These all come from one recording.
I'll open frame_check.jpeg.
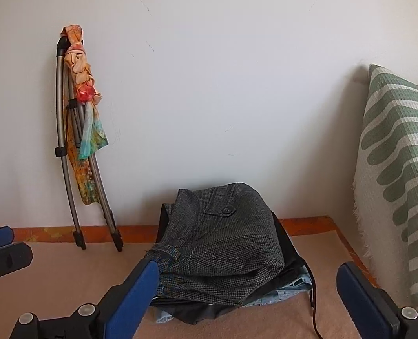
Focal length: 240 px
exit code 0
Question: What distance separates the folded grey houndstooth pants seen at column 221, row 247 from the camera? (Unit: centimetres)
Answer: 34.6 centimetres

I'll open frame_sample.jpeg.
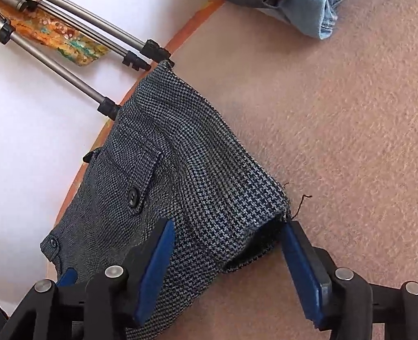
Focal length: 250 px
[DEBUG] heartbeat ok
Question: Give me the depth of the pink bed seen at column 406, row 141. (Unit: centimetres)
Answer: 8.2 centimetres

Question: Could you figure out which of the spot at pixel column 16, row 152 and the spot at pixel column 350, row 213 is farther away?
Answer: the spot at pixel column 16, row 152

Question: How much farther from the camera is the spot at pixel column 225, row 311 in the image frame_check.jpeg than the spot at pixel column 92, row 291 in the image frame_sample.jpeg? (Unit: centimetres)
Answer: 25.2 centimetres

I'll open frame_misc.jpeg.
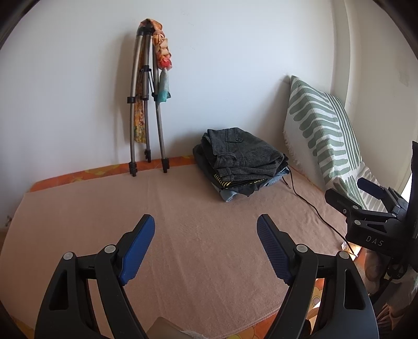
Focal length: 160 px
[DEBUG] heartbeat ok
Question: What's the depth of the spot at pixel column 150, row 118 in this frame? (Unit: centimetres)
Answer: 51.9 centimetres

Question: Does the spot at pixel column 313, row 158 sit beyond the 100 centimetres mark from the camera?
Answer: nope

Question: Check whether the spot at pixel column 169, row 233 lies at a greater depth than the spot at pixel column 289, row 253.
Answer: yep

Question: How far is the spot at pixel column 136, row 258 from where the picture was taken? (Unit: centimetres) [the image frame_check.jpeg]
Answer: 49.6 centimetres

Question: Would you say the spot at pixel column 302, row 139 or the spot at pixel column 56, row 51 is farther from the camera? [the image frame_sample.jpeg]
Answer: the spot at pixel column 56, row 51

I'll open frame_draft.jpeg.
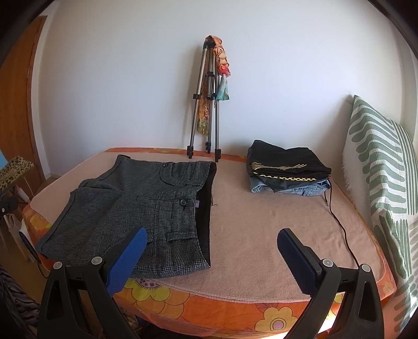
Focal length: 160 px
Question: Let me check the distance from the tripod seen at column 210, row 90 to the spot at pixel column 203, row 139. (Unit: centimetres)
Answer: 22.8 centimetres

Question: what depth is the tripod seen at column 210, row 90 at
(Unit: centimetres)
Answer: 53.0 centimetres

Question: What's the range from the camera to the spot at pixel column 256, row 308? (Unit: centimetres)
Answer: 17.3 centimetres

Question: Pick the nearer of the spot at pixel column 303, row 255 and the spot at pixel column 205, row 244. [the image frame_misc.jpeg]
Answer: the spot at pixel column 303, row 255

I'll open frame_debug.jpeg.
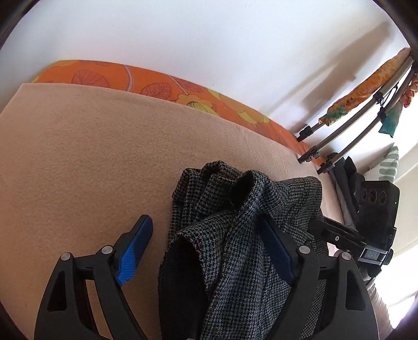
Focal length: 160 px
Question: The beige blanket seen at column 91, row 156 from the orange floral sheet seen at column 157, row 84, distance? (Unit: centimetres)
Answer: 16.3 centimetres

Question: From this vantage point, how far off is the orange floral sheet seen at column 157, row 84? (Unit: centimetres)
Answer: 22.0 centimetres

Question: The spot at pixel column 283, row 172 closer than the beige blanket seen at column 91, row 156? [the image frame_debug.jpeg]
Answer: nope

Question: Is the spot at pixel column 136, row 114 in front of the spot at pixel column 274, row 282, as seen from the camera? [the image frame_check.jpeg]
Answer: nope

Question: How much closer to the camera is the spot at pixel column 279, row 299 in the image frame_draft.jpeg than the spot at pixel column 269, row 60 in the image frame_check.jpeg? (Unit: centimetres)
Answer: 28.8 centimetres

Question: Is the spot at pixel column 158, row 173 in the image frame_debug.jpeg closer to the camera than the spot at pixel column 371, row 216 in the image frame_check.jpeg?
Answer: yep

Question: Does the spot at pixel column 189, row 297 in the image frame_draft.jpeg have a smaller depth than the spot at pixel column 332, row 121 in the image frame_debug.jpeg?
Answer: yep

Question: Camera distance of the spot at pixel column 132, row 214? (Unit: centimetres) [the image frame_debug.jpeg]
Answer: 12.0 centimetres

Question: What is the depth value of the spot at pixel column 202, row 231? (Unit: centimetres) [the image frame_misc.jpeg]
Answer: 34.2 centimetres

